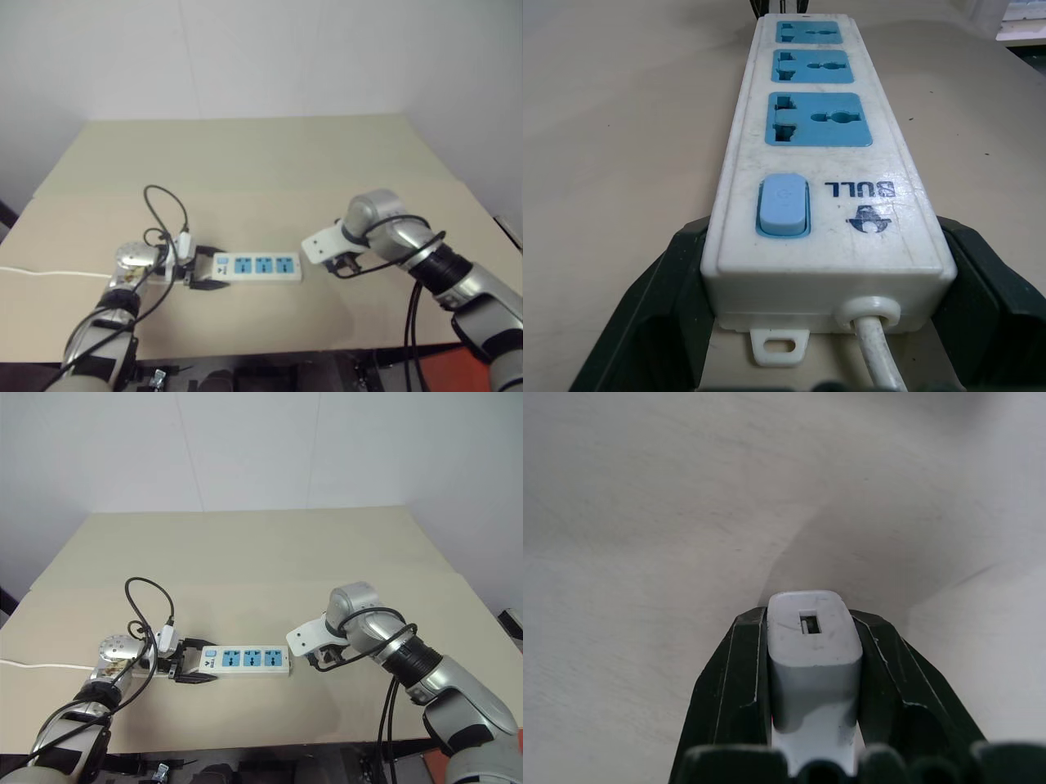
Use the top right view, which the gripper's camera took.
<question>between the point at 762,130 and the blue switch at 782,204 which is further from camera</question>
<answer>The point at 762,130.</answer>
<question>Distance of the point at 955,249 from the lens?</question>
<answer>Roughly 7.1 cm.</answer>
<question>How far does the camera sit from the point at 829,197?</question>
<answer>Roughly 8.0 cm.</answer>
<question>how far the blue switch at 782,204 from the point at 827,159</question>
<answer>Roughly 2.4 cm.</answer>
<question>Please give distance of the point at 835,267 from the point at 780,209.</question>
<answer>Roughly 1.8 cm.</answer>
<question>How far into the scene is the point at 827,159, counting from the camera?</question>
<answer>Roughly 9.1 cm.</answer>
